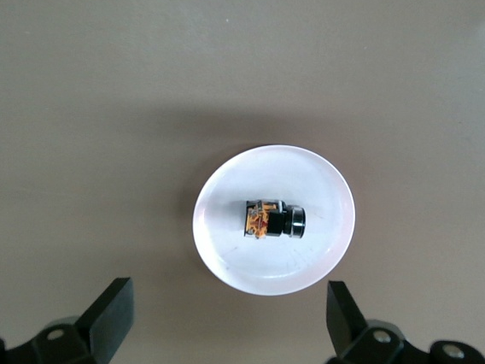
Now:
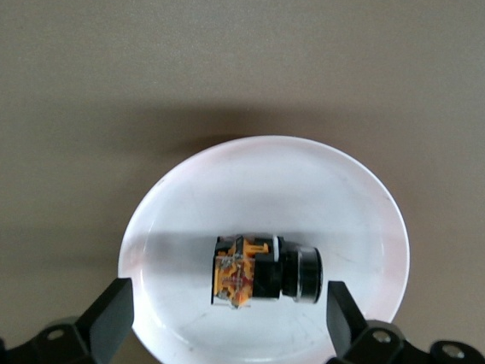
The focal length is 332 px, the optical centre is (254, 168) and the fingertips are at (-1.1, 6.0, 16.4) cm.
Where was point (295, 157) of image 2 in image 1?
[293, 156]
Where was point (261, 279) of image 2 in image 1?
[272, 223]
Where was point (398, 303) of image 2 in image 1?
[347, 244]
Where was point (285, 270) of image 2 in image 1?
[285, 218]
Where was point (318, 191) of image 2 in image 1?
[304, 176]
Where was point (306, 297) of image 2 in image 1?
[295, 235]
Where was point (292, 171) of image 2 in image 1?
[291, 164]
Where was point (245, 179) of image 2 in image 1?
[264, 168]
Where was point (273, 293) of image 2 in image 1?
[278, 231]
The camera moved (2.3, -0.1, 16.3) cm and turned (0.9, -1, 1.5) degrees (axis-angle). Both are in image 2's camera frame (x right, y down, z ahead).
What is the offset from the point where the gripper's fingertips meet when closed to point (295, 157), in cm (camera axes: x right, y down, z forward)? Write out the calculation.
In image 1: (293, 156)
Lens distortion: small
Without the rotation = (293, 156) rotated by (-0.9, 1, -1.5) degrees = (299, 160)
Shift in x = 299 - 295 = 4 px, too small to triangulate
Depth: about 20.1 cm
Right of the camera = (x - centre x) * depth / focal length = (295 - 254) * 20.1 / 332 = 2.5 cm
Down from the camera = (y - centre y) * depth / focal length = (157 - 168) * 20.1 / 332 = -0.7 cm
Offset = (right, down, depth) - fingertips = (2.5, -0.7, 20.1) - (-1.1, 6.0, 16.4) = (3.6, -6.7, 3.7) cm
Between the fingers? no
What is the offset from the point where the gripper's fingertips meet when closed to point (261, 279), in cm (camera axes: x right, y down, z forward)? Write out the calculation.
In image 1: (272, 223)
Lens distortion: small
Without the rotation = (272, 223) rotated by (-0.9, 1, -1.5) degrees = (279, 228)
Shift in y = 228 - 279 = -51 px
Pixels from centre = 228 - 168 = 60 px
Depth = (focal length * move down - pixels from centre * move ahead) / shift = (332 * (-0.1) - 60 * 16.3) / (-51) = (-33.2 - 978) / (-51) = -1011.2 / (-51) = 19.8 cm
Right of the camera = (x - centre x) * depth / focal length = (261 - 254) * 19.8 / 332 = 0.4 cm
Down from the camera = (y - centre y) * depth / focal length = (279 - 168) * 19.8 / 332 = 6.6 cm
Offset = (right, down, depth) - fingertips = (0.4, 6.6, 19.8) - (-1.1, 6.0, 16.4) = (1.5, 0.6, 3.4) cm
Between the fingers? no
